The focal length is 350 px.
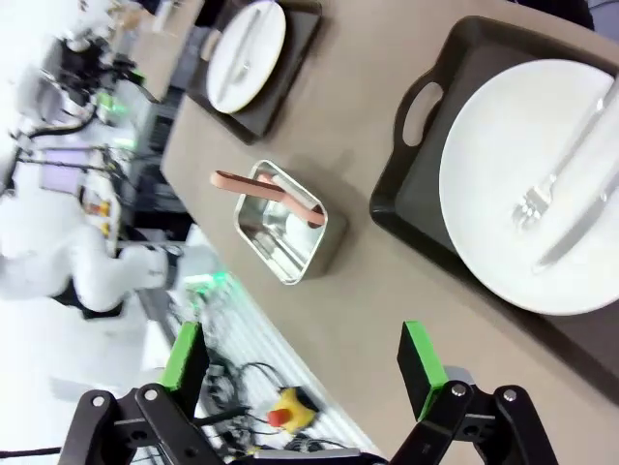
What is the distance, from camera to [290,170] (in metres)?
0.57

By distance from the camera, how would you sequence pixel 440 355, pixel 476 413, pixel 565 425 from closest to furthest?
pixel 476 413 → pixel 565 425 → pixel 440 355

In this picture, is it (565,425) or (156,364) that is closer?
(565,425)

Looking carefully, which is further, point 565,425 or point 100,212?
point 100,212

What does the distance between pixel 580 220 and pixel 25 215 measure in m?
3.39

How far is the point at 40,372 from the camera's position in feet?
7.31

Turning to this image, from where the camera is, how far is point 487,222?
33.3 cm

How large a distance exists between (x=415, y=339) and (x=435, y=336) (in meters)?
0.30

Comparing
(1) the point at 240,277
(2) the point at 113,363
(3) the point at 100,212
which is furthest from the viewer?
(2) the point at 113,363

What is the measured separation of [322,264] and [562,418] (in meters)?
0.36

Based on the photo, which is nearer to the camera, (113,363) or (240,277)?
(240,277)

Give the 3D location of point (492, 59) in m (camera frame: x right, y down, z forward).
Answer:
(0.212, -0.209, 0.333)

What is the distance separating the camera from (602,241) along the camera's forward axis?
0.25 m

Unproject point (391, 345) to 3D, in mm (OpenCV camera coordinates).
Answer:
(103, 137, 426)

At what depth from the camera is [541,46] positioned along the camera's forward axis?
0.28 meters

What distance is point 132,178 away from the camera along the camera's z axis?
5.776 feet

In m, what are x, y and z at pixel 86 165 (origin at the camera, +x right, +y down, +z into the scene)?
(-1.687, -0.550, 2.219)

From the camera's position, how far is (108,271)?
0.75 metres

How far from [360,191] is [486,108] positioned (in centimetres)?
20.3

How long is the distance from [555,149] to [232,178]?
0.37 m

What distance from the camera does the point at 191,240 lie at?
1.06 m

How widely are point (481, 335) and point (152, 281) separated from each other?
2.622 feet

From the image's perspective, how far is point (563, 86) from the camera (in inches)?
10.45
